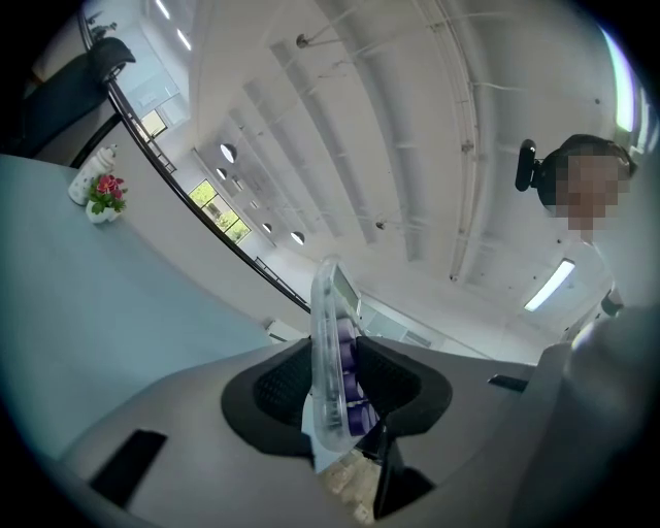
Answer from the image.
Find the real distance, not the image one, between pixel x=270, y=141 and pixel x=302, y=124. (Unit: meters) 1.19 m.
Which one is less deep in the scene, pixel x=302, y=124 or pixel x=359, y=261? Pixel x=302, y=124.
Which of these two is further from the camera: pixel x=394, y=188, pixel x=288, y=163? Pixel x=288, y=163.
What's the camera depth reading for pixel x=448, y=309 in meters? 2.72 m.
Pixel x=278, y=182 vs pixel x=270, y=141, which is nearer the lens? Pixel x=270, y=141.
